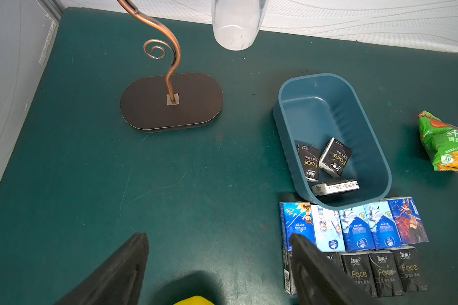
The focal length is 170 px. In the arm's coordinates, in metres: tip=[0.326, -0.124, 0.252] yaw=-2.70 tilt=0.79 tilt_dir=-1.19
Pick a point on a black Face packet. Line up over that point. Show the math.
Black Face packet: at (408, 265)
Going straight down, the gripper lands at: (211, 219)
Error right in the picture ≈ 0.347 m
Error up in the picture ≈ -0.071 m
Picture right, in the arm's axes = (cos(yaw), sin(yaw)) = (cos(-2.70), sin(-2.70)) = (-0.904, -0.427)
Picture up, in the arm's axes = (-sin(yaw), cos(yaw)) = (0.427, -0.904)
Move = error right × picture right + error up × picture up = 0.347 × (-0.904, -0.427) + (-0.071) × (0.427, -0.904) = (-0.344, -0.084) m
Goal = tip + move = (0.326, -0.124) + (-0.344, -0.084) = (-0.018, -0.208) m
Length of the move = √((-0.344)² + (-0.084)²) = 0.354 m
Lined up before moving (within 0.02 m)? 0.354 ≥ 0.02, so no
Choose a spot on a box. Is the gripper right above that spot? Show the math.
Box: at (385, 233)
Going straight down, the gripper lands at: (211, 219)
Error right in the picture ≈ 0.311 m
Error up in the picture ≈ -0.022 m
Picture right, in the arm's axes = (cos(yaw), sin(yaw)) = (cos(-2.70), sin(-2.70)) = (-0.904, -0.427)
Picture up, in the arm's axes = (-sin(yaw), cos(yaw)) = (0.427, -0.904)
Move = error right × picture right + error up × picture up = 0.311 × (-0.904, -0.427) + (-0.022) × (0.427, -0.904) = (-0.291, -0.113) m
Goal = tip + move = (0.326, -0.124) + (-0.291, -0.113) = (0.035, -0.237) m
Length of the move = √((-0.291)² + (-0.113)²) = 0.312 m
Lined up (within 0.02 m)? 0.312 ≥ 0.02, so no
